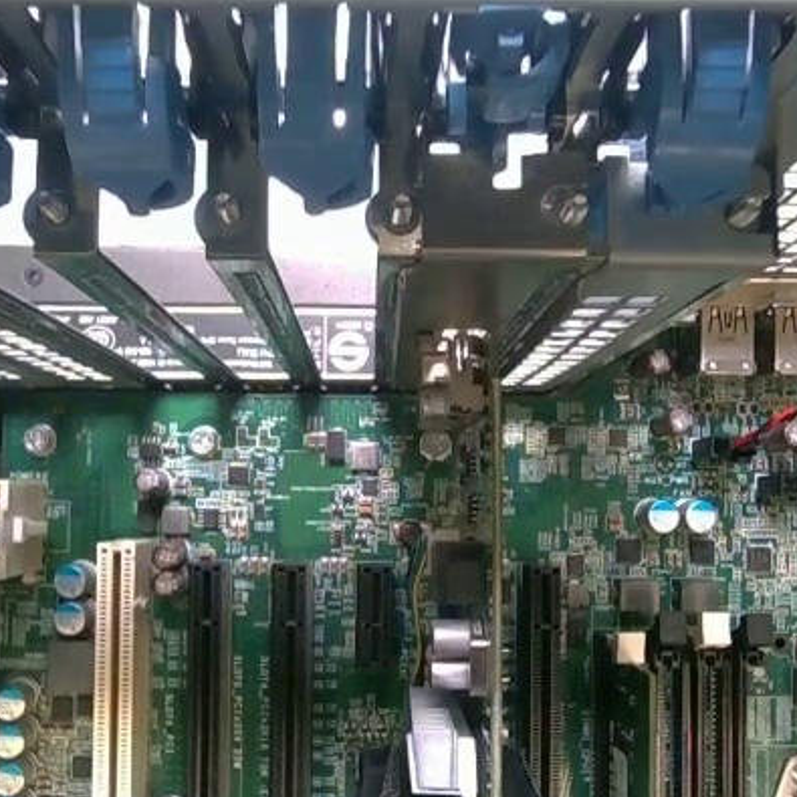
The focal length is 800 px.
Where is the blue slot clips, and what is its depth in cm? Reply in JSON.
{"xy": [319, 99], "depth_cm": 7.9}
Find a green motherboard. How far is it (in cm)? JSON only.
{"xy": [339, 483], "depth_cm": 20.3}
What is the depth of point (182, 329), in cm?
13.9
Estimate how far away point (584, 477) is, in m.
0.20
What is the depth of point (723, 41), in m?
0.08
